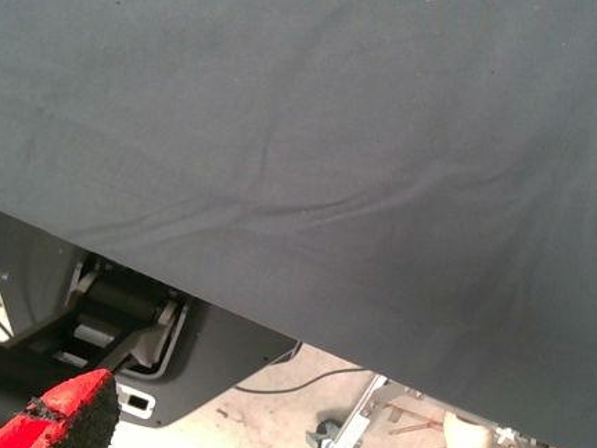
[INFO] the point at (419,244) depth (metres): 0.320
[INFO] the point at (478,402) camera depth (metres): 0.344
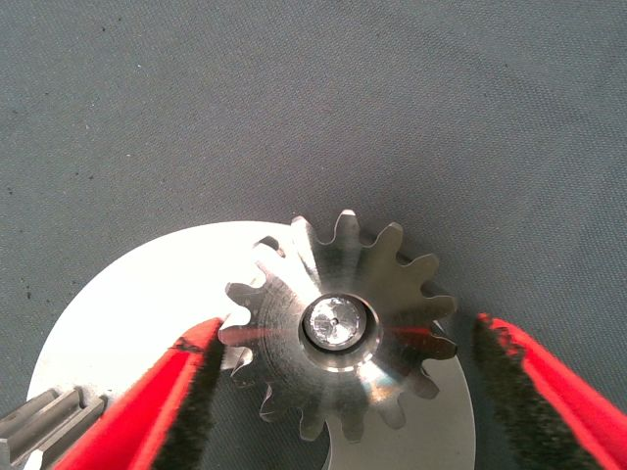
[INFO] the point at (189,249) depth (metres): 0.110
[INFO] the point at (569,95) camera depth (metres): 0.109
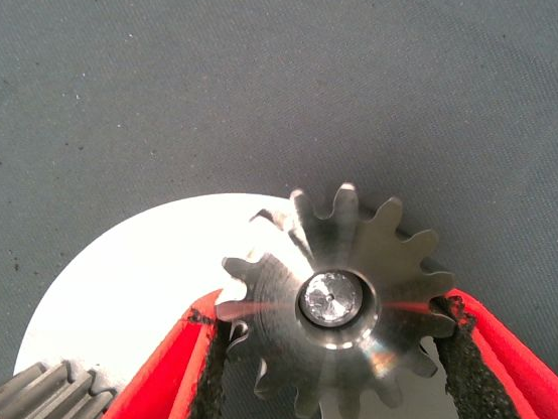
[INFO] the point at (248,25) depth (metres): 0.111
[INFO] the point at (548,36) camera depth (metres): 0.104
